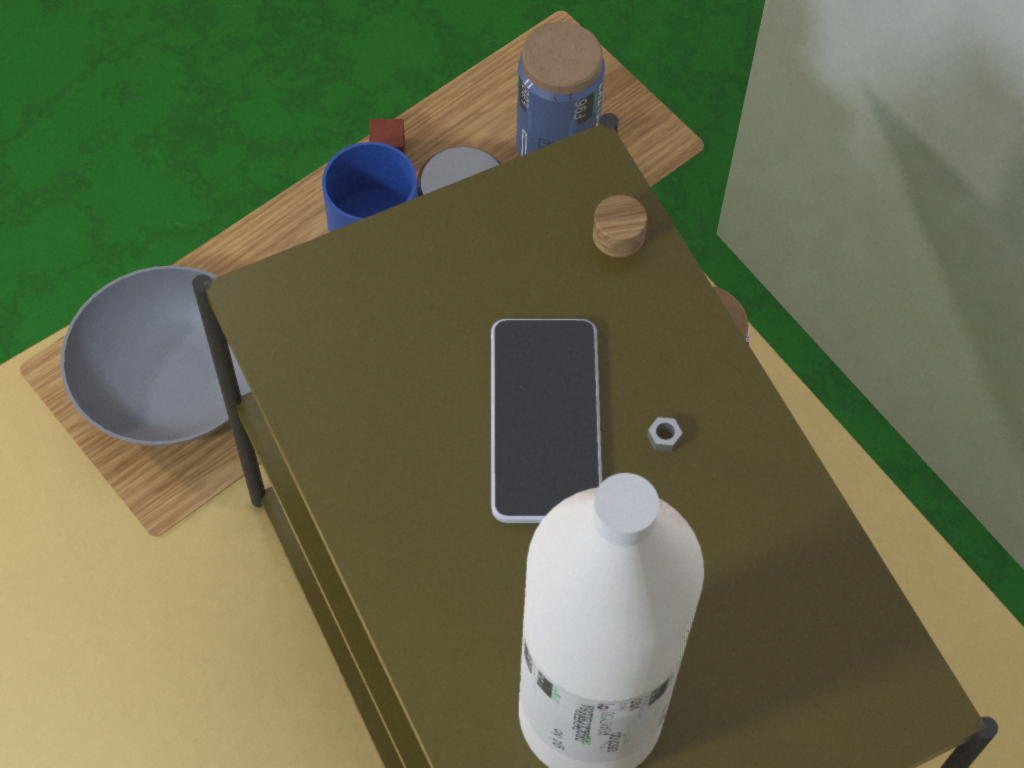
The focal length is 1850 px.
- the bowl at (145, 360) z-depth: 1.63 m
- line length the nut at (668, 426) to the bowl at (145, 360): 0.61 m
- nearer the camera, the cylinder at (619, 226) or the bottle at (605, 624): the bottle
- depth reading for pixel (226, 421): 1.56 m
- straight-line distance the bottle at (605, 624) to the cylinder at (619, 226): 0.43 m
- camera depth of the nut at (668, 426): 1.21 m
